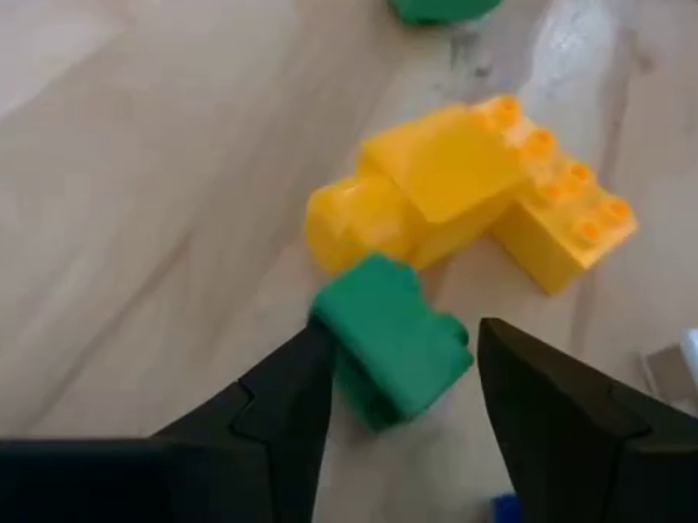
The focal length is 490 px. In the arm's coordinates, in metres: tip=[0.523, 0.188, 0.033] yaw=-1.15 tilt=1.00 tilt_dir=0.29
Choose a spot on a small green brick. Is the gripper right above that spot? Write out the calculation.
Small green brick: pixel (391, 342)
Where the gripper would land: (405, 335)
Error right in the image ~ -0.006 m
Error up in the image ~ -0.007 m
Image right, in the arm's axes = (cos(yaw), sin(yaw)) = (cos(-1.15), sin(-1.15)) = (0.408, -0.913)
Image up, in the arm's axes = (-sin(yaw), cos(yaw)) = (0.913, 0.408)
Move = error right * image right + error up * image up = -0.006 * (0.408, -0.913) + (-0.007) * (0.913, 0.408) = (-0.009, 0.003) m
Target = tip + move = (0.523, 0.188) + (-0.009, 0.003) = (0.514, 0.191) m
Distance to move = sqrt((-0.009)**2 + 0.003**2) = 0.009 m
Lined up (within 0.02 m)? 0.009 < 0.02, so yes
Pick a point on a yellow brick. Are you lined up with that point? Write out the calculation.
Yellow brick: pixel (466, 192)
Where the gripper would land: (405, 335)
Error right in the image ~ 0.016 m
Error up in the image ~ 0.039 m
Image right, in the arm's axes = (cos(yaw), sin(yaw)) = (cos(-1.15), sin(-1.15)) = (0.408, -0.913)
Image up, in the arm's axes = (-sin(yaw), cos(yaw)) = (0.913, 0.408)
Move = error right * image right + error up * image up = 0.016 * (0.408, -0.913) + 0.039 * (0.913, 0.408) = (0.042, 0.001) m
Target = tip + move = (0.523, 0.188) + (0.042, 0.001) = (0.565, 0.189) m
Distance to move = sqrt(0.042**2 + 0.001**2) = 0.042 m
Lined up (within 0.02 m)? 0.042 >= 0.02, so no
